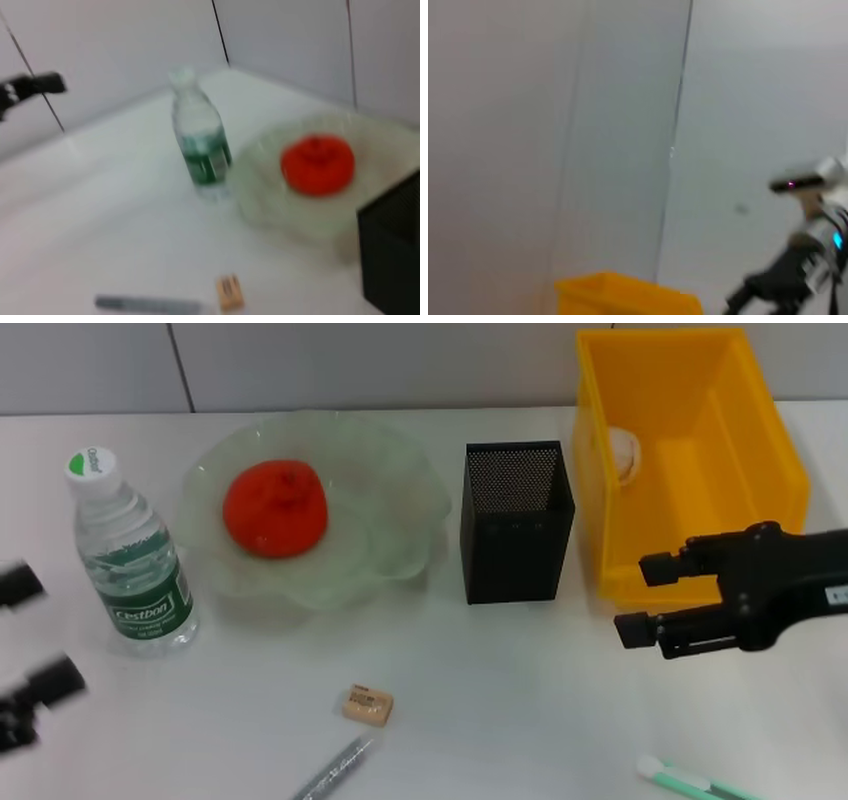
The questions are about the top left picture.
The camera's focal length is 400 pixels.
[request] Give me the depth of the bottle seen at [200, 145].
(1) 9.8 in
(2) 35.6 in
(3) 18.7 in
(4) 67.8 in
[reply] 3
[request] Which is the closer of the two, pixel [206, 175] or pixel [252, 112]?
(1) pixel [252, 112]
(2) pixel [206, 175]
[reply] 2
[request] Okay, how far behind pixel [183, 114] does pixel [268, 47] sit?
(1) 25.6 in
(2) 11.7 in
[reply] 2
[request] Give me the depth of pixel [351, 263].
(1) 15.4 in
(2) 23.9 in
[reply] 1
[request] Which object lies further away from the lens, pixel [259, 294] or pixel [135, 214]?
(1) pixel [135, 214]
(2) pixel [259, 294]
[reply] 1
